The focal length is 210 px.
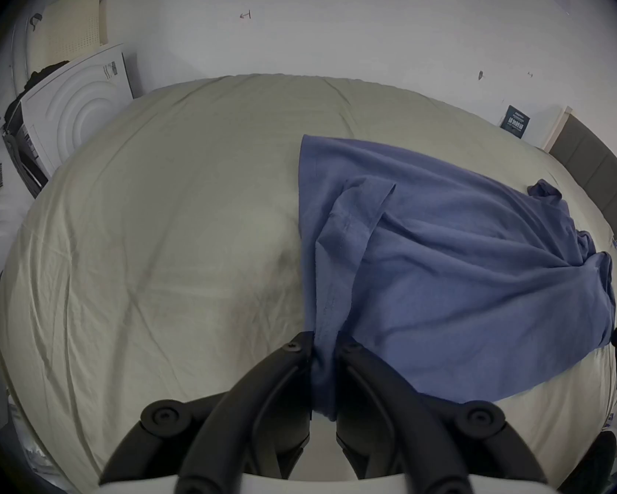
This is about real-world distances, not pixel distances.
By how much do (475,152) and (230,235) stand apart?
18.11 inches

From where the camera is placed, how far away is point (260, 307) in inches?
5.57

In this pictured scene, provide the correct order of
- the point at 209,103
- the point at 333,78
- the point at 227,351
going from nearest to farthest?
the point at 227,351 → the point at 209,103 → the point at 333,78

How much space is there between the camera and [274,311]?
140 mm

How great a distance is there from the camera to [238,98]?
0.388m

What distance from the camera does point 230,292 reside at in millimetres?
147

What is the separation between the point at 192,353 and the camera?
0.121 meters

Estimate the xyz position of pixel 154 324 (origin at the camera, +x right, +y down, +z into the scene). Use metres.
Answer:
(-0.120, 0.060, 0.128)

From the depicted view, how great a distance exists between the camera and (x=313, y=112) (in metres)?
0.329

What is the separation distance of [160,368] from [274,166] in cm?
22.4

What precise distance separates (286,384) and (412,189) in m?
0.216

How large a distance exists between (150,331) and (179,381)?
0.045 m

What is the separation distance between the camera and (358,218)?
0.169 metres

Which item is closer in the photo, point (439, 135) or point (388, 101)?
point (439, 135)

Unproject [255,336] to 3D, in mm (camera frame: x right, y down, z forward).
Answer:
(-36, 60, 130)

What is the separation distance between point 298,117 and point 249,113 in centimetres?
9.7

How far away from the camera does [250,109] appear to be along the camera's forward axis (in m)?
0.336

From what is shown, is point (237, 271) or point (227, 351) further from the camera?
point (237, 271)

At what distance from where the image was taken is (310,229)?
16.9 cm

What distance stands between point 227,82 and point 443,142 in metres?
0.642

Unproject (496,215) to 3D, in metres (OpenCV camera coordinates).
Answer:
(0.245, -0.041, 0.199)

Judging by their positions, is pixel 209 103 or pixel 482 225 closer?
pixel 482 225

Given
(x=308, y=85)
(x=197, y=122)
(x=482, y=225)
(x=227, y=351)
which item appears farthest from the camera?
(x=308, y=85)
